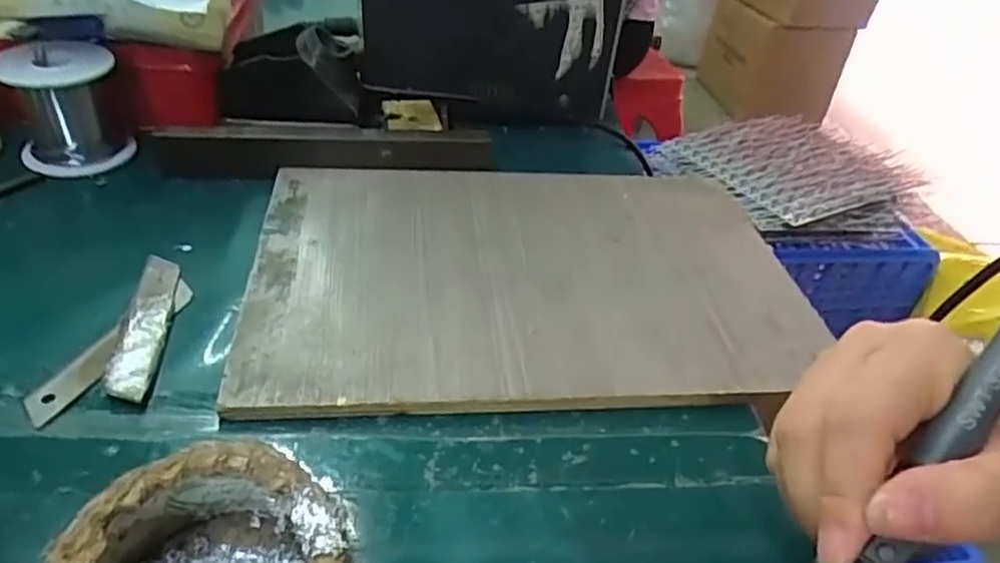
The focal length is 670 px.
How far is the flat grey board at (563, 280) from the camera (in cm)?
37.7
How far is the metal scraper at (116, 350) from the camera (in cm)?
32.0
